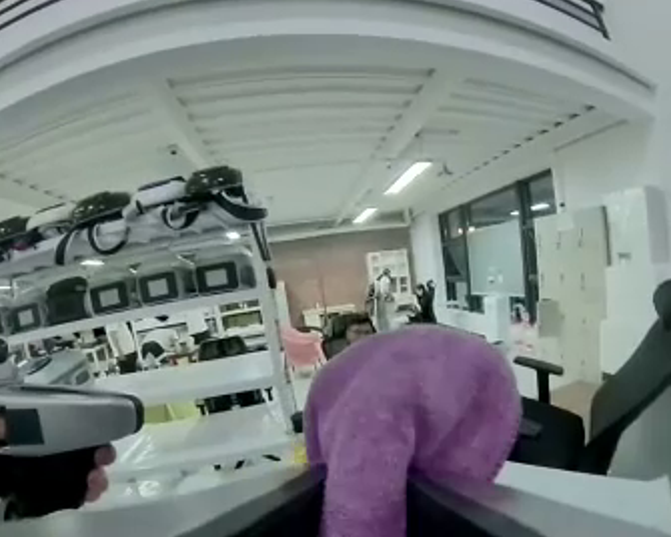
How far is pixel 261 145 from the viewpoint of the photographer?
304.3 centimetres

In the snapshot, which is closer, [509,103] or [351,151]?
[509,103]

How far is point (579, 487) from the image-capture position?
1.076 feet

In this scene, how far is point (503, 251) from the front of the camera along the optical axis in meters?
4.485

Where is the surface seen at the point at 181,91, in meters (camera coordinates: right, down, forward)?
(-1.085, -1.265, 1.948)

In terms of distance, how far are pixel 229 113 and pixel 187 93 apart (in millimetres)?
430

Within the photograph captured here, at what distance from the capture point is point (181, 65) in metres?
1.368

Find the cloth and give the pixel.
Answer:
(389,467)

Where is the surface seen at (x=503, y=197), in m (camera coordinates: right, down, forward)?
(2.633, -1.210, 4.410)

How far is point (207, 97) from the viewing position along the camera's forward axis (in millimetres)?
2100

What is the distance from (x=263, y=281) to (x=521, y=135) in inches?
140.32

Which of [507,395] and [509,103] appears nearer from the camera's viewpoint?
[507,395]

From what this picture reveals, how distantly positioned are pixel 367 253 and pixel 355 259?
11.39 inches

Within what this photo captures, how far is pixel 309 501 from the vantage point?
7.4 centimetres

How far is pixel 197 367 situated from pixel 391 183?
10.468ft

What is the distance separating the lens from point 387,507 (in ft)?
0.229

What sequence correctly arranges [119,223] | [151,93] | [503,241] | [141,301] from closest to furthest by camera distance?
1. [119,223]
2. [141,301]
3. [151,93]
4. [503,241]

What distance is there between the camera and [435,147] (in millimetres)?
3527
